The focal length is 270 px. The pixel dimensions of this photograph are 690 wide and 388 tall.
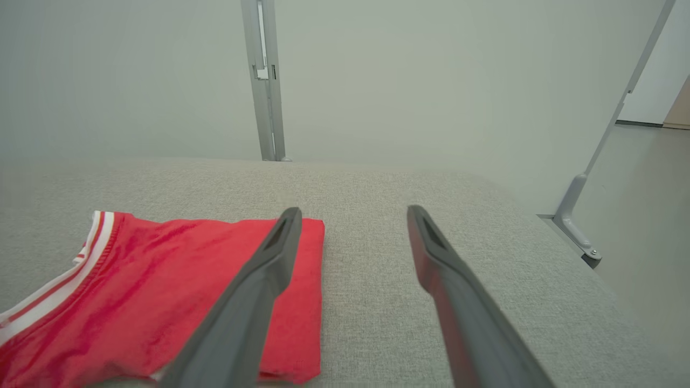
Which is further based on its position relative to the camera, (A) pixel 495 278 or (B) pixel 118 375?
(A) pixel 495 278

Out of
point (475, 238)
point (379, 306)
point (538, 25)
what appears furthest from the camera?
point (538, 25)

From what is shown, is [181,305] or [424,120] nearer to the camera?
[181,305]

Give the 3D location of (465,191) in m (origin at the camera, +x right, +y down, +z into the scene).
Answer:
(0.195, -0.004, 0.421)

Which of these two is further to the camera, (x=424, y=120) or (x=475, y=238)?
(x=424, y=120)

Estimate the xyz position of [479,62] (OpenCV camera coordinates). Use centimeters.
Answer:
(33.7, -32.5, 64.2)

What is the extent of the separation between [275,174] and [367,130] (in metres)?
0.39

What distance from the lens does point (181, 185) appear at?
384 mm

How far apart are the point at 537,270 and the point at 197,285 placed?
0.33 meters

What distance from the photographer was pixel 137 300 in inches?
7.36

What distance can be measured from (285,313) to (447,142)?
2.296 ft

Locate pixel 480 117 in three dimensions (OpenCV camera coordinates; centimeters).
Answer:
(37.4, -20.8, 71.7)

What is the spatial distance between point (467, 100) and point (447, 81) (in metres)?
0.08

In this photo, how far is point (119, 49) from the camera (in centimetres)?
60.2

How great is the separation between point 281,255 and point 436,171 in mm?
442

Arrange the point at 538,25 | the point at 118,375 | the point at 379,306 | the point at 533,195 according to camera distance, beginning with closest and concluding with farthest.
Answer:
the point at 118,375
the point at 379,306
the point at 538,25
the point at 533,195

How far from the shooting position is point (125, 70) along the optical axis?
2.055 ft

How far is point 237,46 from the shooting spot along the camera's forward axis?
612 millimetres

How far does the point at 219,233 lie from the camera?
0.24 metres

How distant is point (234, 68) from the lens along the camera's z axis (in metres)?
0.64

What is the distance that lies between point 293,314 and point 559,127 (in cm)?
90.5

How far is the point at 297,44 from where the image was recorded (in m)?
0.62

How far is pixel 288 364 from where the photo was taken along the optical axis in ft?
0.55
